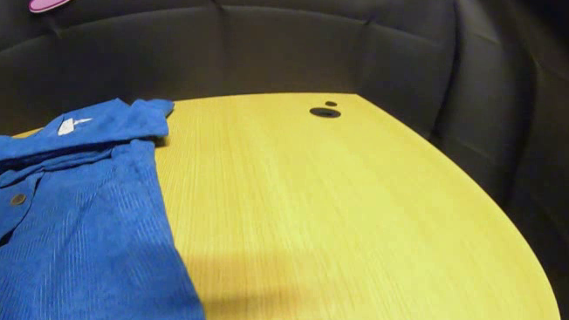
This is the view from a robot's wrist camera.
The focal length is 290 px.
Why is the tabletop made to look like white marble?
It isn't; it has a wood-grain look.
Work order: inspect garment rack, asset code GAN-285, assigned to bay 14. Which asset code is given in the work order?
The asset code is GAN-285.
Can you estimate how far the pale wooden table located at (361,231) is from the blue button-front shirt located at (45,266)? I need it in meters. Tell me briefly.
It comes to 0.269 m.
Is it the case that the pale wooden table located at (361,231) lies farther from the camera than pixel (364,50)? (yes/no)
No
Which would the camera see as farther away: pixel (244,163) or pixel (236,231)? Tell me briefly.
Pixel (244,163) is further.
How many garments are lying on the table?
There is one garment on the table.
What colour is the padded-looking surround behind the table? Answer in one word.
Black
